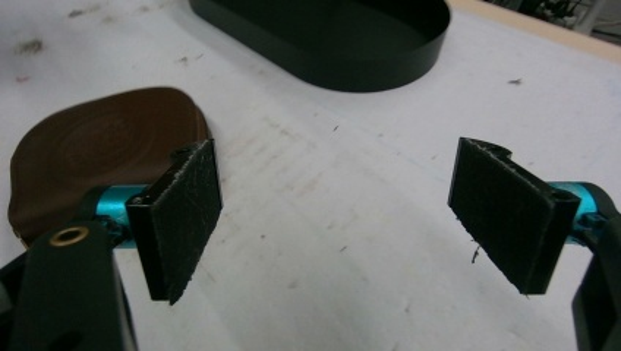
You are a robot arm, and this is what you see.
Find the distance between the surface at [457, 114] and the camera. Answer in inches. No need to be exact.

9 inches or so.

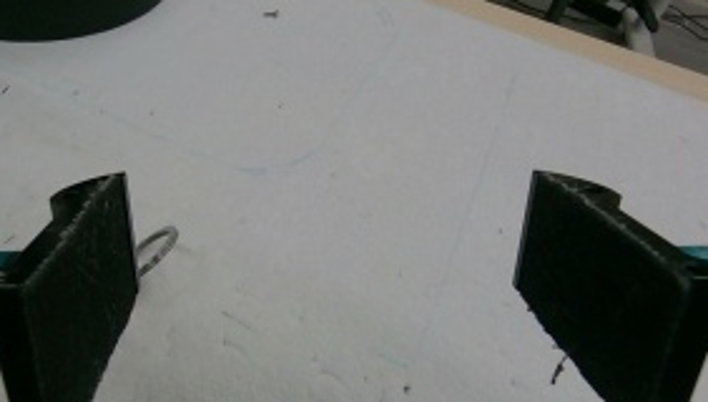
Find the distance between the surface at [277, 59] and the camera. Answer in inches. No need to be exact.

11 inches or so.

